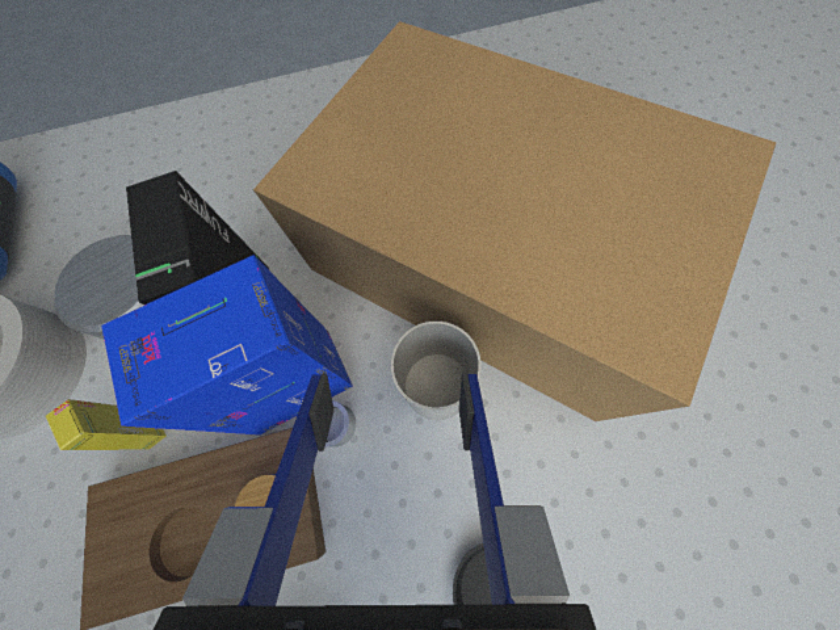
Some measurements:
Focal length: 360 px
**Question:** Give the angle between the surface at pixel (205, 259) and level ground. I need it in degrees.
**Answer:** Approx. 90 deg.

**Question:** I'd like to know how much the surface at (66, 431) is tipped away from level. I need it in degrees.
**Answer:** Approx. 0 deg.

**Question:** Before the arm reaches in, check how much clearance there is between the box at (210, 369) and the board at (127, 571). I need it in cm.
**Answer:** Approx. 0.4 centimeters.

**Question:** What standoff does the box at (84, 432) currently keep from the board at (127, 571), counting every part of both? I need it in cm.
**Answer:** Approx. 1.6 centimeters.

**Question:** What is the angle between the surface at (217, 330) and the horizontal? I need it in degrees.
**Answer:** Approx. 0 deg.

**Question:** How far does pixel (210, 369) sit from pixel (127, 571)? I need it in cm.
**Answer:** Approx. 17.8 centimeters.

